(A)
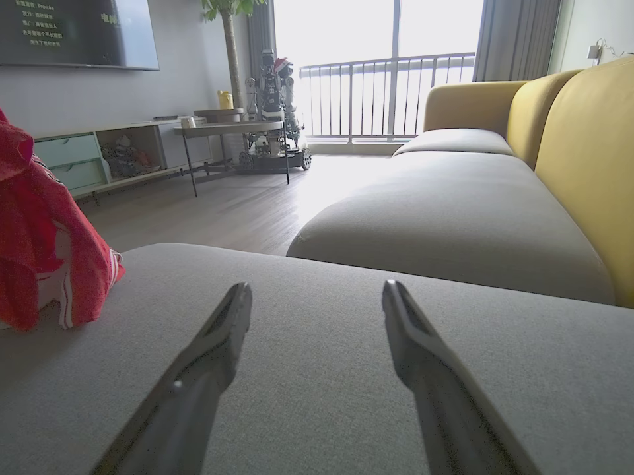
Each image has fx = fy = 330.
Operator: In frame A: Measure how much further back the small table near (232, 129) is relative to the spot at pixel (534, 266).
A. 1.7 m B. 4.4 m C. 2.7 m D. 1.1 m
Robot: A
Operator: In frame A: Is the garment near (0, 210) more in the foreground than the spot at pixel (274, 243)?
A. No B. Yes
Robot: B
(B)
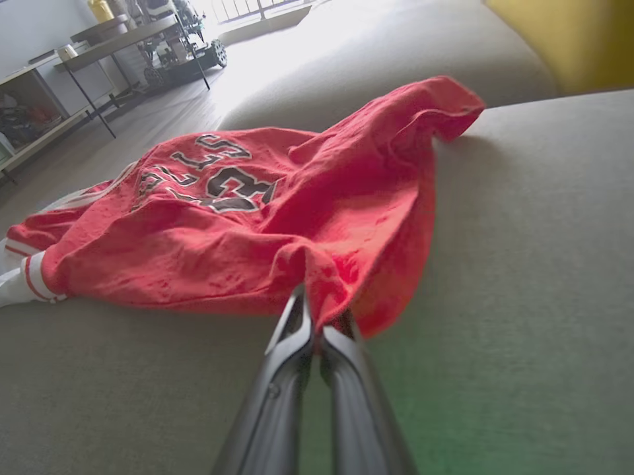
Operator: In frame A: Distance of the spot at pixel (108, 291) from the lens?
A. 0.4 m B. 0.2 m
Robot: A
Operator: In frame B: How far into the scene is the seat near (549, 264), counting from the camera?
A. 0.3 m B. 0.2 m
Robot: B
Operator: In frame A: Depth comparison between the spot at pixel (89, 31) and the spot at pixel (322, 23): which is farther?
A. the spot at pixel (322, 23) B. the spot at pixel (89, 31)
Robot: A
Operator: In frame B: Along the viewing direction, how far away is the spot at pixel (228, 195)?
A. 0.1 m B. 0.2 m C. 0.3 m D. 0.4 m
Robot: C
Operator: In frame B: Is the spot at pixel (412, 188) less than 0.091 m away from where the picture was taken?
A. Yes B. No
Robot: B
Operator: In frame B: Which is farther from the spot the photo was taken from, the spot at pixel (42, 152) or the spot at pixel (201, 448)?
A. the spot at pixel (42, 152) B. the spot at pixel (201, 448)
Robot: A
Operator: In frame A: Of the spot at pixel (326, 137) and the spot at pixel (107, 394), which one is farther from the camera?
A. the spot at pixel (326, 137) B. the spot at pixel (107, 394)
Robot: A
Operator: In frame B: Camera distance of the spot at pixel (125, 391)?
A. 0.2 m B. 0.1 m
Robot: A
